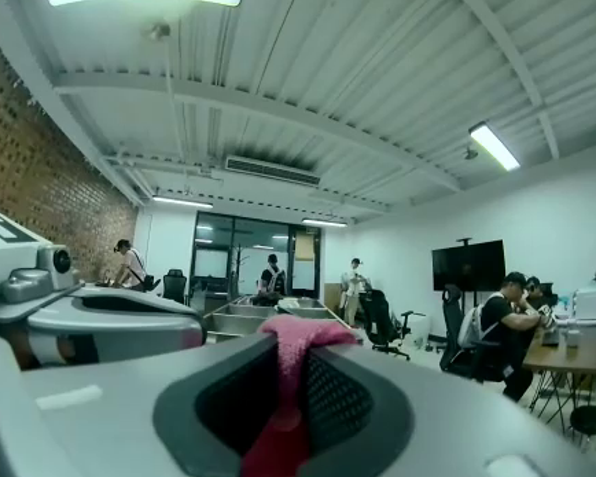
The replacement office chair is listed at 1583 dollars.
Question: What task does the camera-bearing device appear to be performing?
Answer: It appears to be handling a piece of pink fabric.

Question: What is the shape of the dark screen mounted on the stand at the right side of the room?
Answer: The screen is rectangular.

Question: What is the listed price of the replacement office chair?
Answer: 1583 dollars

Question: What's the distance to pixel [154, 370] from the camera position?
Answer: 6 centimetres

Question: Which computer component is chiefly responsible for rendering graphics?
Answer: The graphics processing unit (GPU)

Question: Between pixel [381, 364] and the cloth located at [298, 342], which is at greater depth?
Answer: the cloth located at [298, 342]

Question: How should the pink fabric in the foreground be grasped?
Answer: Pinch a fold gently and lift.

